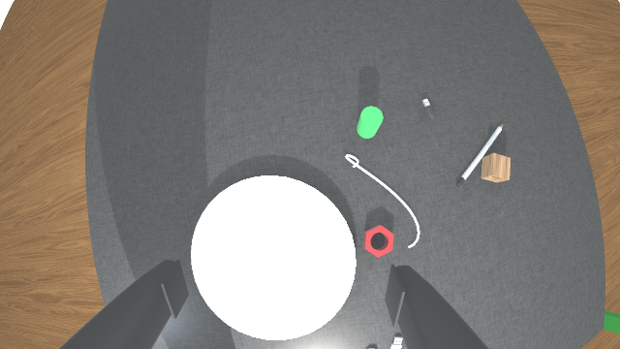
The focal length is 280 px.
**Question:** Depth reading at the plate @ x=273, y=258?
**Answer:** 37.7 centimeters.

**Question:** Under 70 centimeters from the camera, the block @ x=496, y=168?
**Answer:** Yes

**Question:** Estimate the distance between the camera and the pencil @ x=479, y=157.
**Answer:** That's 37.9 centimeters.

**Question:** Estimate the distance between the camera and the nut @ x=386, y=245.
**Answer:** 36.2 centimeters.

**Question:** What's the length of the vector from the plate @ x=273, y=258 to pixel x=145, y=209?
**Answer:** I get 23.2 centimeters.

